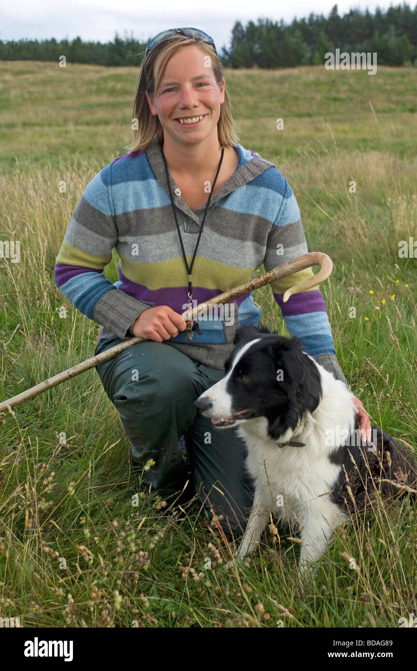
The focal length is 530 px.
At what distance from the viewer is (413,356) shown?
136 inches

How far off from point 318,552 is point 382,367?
144 centimetres

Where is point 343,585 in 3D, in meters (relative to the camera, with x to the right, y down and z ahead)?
(0.54, 0.99, 2.10)

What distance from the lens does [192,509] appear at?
8.86 ft

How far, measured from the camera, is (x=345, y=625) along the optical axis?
6.21ft

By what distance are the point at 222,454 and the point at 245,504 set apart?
0.99ft

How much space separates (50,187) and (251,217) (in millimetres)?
3628

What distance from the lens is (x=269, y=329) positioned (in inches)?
108

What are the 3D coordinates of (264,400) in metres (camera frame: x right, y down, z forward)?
(0.24, 0.28, 2.31)

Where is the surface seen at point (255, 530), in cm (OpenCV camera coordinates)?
(23, 95, 257)

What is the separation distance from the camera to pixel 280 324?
4027mm

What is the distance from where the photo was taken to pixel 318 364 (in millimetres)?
2502

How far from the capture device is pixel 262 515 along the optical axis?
8.31 ft

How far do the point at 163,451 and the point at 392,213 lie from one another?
4.07 meters

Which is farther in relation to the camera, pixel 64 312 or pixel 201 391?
pixel 64 312

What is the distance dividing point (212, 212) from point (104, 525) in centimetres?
162

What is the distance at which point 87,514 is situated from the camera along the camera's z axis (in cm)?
235

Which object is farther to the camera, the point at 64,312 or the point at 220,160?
the point at 64,312

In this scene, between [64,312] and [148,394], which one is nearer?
[148,394]

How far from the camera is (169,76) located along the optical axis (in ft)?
8.46

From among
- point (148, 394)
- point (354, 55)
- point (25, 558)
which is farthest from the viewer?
point (354, 55)

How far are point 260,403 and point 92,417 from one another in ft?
3.96

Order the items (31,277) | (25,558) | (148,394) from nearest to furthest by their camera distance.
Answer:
(25,558)
(148,394)
(31,277)
